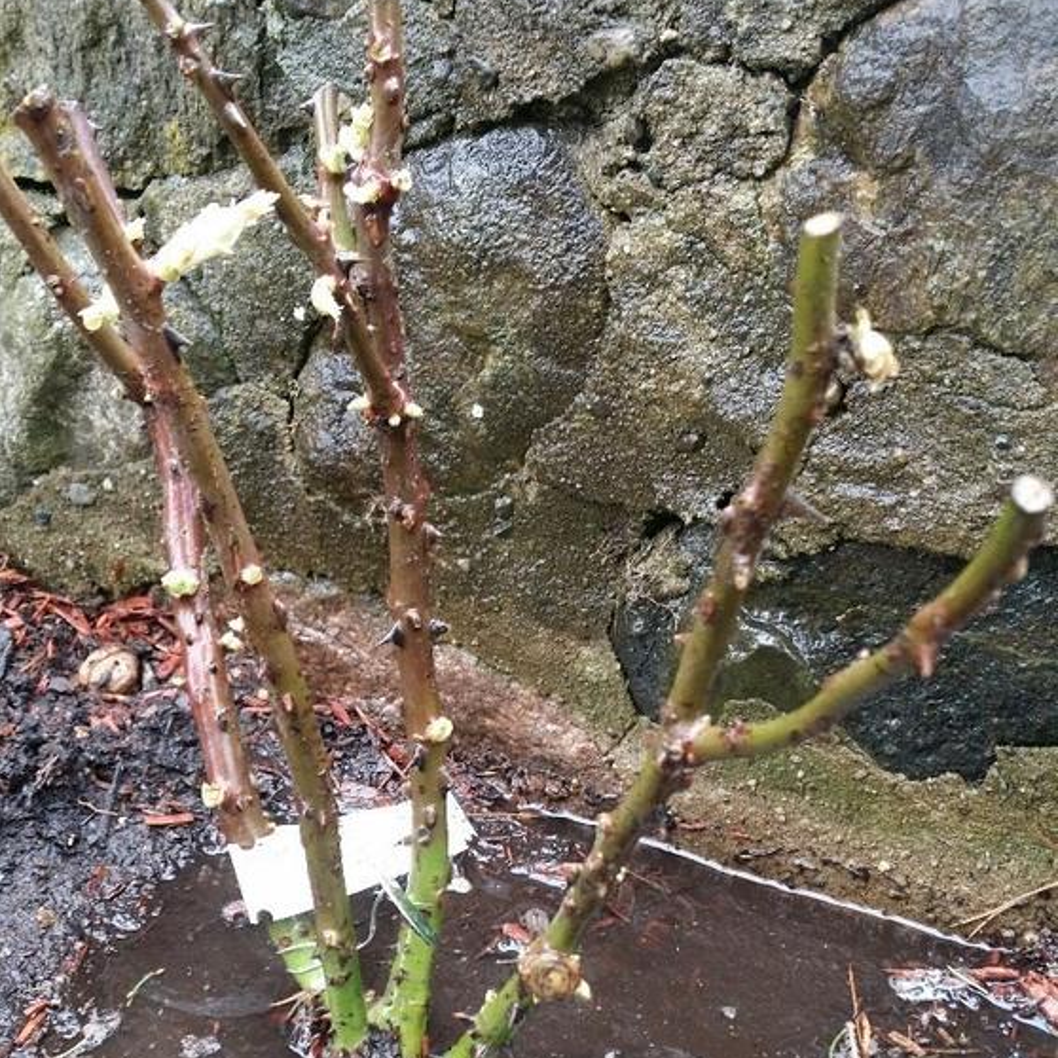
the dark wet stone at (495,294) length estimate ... 17.4 cm
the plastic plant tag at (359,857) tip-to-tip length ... 10.5 cm
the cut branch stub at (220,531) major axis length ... 37.0 cm
